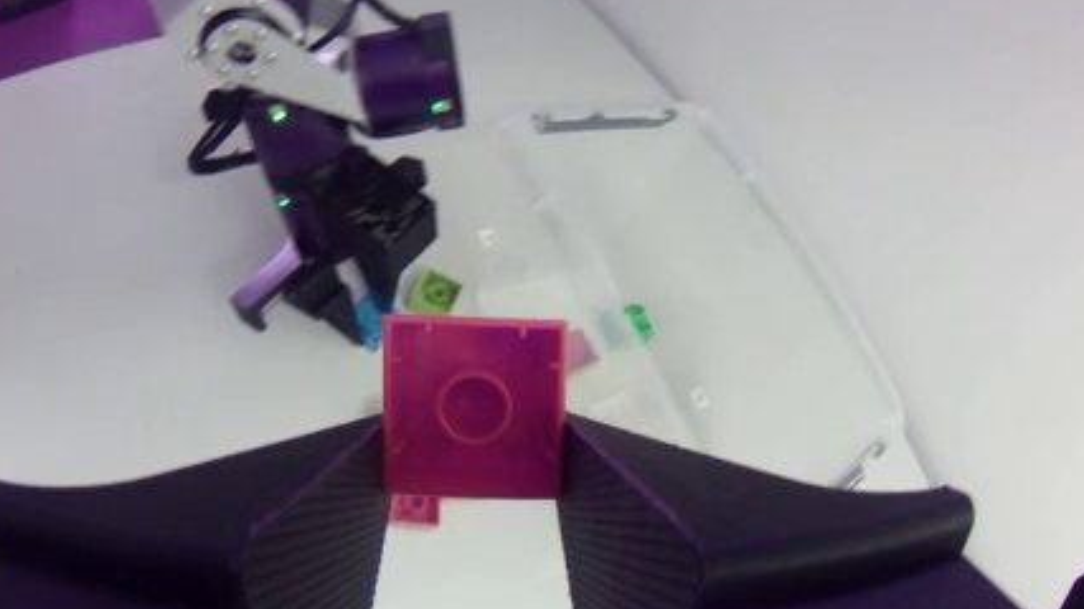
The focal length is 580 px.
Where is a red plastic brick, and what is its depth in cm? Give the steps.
Position in the image: (470, 369)
Edges: (474, 318), (474, 496)
Apparent span = 496 - 318 = 178 px
Actual span: about 3.1 cm
Distance = focal length * actual span / apparent span = 580 * 3.1 / 178 = 10.1 cm
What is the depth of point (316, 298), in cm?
34.0
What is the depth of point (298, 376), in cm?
39.1
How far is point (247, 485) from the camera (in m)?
0.059
